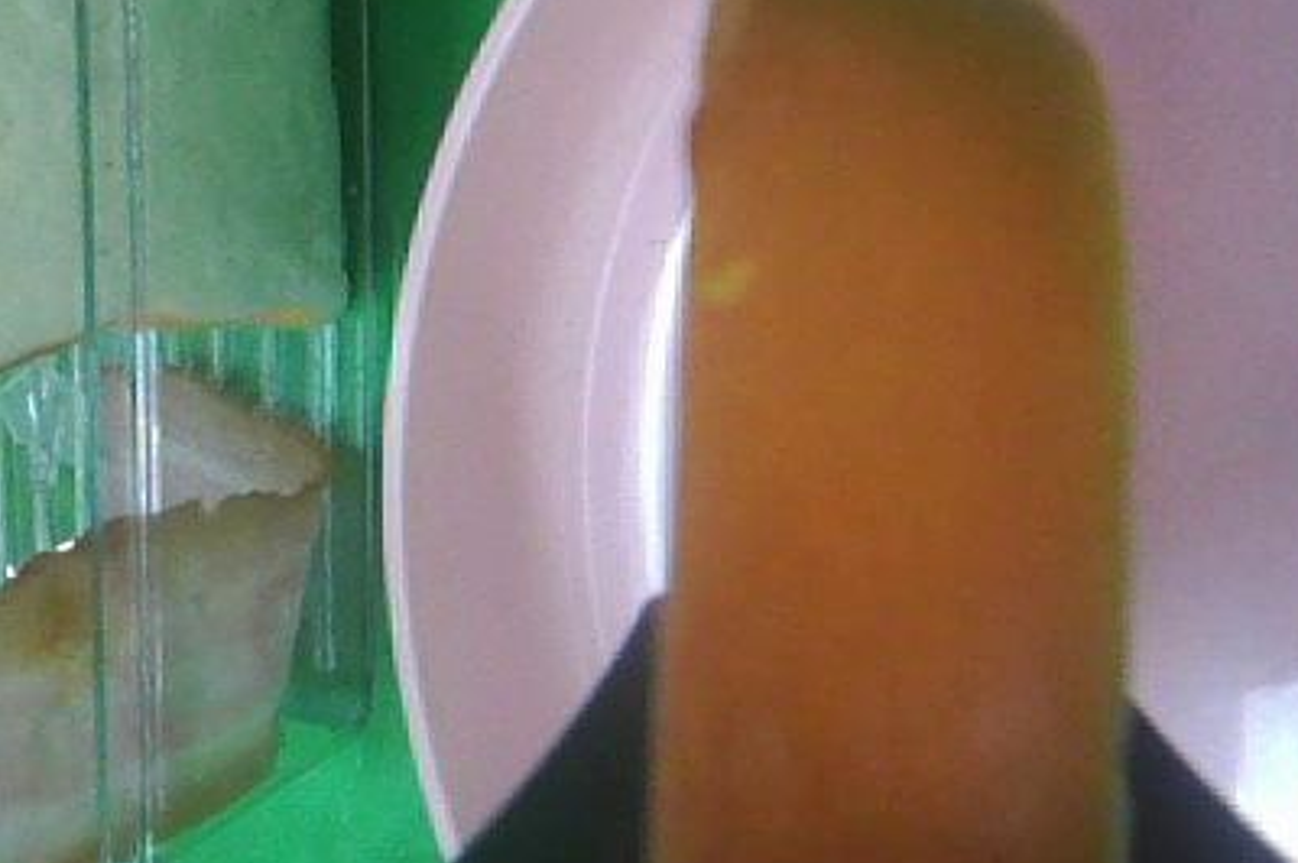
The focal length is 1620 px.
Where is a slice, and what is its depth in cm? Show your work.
Location: (893, 653)
Edge pixels: (679, 514), (1123, 527)
Apparent span = √((1123 − 679)² + (527 − 514)²) = 444 px
Actual span ≈ 1.9 cm
Depth = focal length × actual span ÷ apparent span = 1620 × 1.9 ÷ 444 = 6.9 cm
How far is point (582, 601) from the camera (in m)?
0.204
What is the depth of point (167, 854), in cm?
20.4
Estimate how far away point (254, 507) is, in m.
0.216
